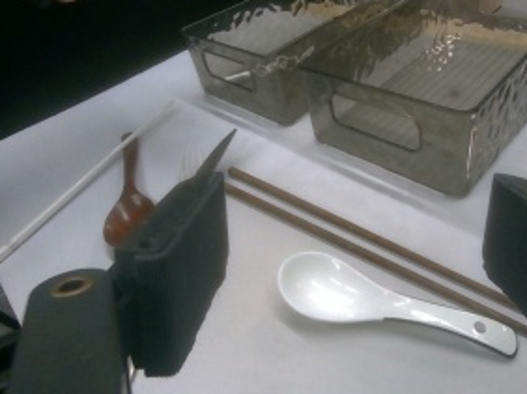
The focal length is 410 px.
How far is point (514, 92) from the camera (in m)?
0.29
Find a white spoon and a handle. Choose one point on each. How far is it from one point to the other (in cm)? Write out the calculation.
White spoon: at (329, 292), depth ≈ 24.8 cm
Handle: at (466, 323), depth ≈ 21.4 cm
Difference across the image ≈ 7.2 cm
Depth difference = 24.8 - 21.4 = 3.4 cm
Distance = √(difference across the image² + depth difference²) = √(7.2² + 3.4²) = 8.0 cm
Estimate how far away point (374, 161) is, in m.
0.34
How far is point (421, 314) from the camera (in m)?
0.22
